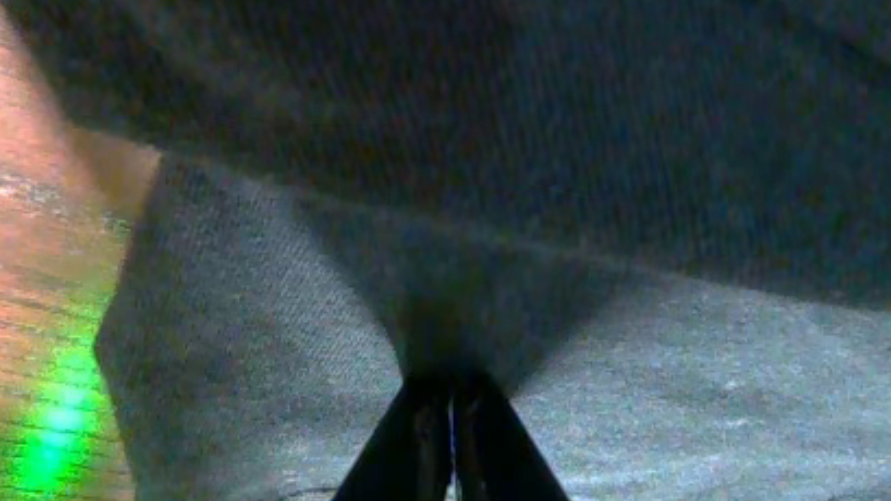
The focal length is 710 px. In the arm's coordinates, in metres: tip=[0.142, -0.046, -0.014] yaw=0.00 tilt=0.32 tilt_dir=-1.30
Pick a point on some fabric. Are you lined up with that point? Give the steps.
Fabric: pixel (619, 62)
Spot straight below the gripper: (446, 399)
Error right in the image ≈ 0.015 m
Error up in the image ≈ 0.054 m
Image right, in the arm's axes = (cos(yaw), sin(yaw)) = (cos(0.00), sin(0.00)) = (1.000, 0.000)
Image up, in the arm's axes = (-sin(yaw), cos(yaw)) = (0.000, 1.000)
Move = error right × image right + error up × image up = 0.015 × (1.000, 0.000) + 0.054 × (0.000, 1.000) = (0.015, 0.054) m
New position = tip + move = (0.142, -0.046) + (0.015, 0.054) = (0.157, 0.008) m
Distance to move = √(0.015² + 0.054²) = 0.056 m
Lined up (within 0.02 m)? 0.056 ≥ 0.02, so no
